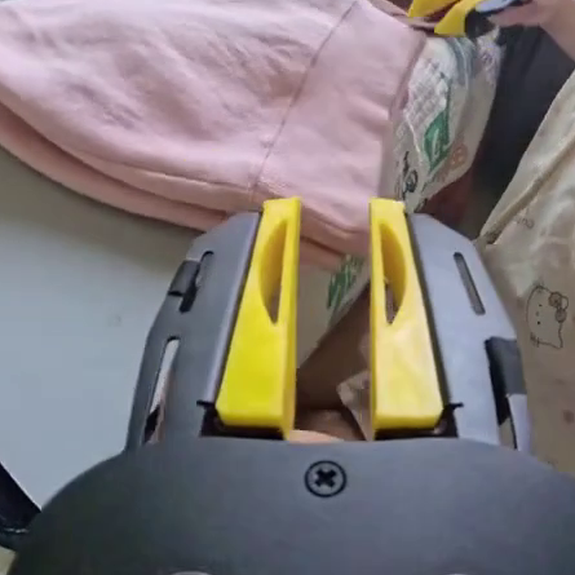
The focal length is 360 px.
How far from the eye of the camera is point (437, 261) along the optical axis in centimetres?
9.0

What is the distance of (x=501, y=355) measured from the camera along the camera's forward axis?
0.233 feet

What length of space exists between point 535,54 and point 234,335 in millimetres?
809

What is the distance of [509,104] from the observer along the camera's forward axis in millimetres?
607

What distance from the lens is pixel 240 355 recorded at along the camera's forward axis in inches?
3.10

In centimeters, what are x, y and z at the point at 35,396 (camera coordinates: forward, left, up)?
(16.3, 12.8, -6.2)

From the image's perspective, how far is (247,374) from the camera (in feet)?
0.250

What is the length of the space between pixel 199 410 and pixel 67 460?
13.8 cm

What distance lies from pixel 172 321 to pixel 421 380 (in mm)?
57

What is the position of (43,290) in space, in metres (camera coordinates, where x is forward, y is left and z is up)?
(0.186, 0.139, -0.009)

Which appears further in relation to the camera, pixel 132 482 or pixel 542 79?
pixel 542 79

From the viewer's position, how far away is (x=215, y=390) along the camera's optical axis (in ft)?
0.242

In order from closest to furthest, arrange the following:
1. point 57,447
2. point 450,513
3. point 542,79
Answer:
point 450,513, point 57,447, point 542,79

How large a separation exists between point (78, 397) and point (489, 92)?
759 millimetres

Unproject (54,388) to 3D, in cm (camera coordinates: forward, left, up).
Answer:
(16.7, 11.8, -5.7)

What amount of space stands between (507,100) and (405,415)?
0.809 meters

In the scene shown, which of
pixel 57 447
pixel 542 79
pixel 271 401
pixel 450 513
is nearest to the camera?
pixel 450 513

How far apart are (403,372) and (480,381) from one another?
0.052 feet

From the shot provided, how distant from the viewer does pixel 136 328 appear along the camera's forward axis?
0.603ft

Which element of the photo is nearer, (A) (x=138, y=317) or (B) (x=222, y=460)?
(B) (x=222, y=460)

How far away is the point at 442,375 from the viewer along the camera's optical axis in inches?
2.78

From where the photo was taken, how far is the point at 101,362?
0.175 metres

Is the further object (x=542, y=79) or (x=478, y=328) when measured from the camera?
(x=542, y=79)
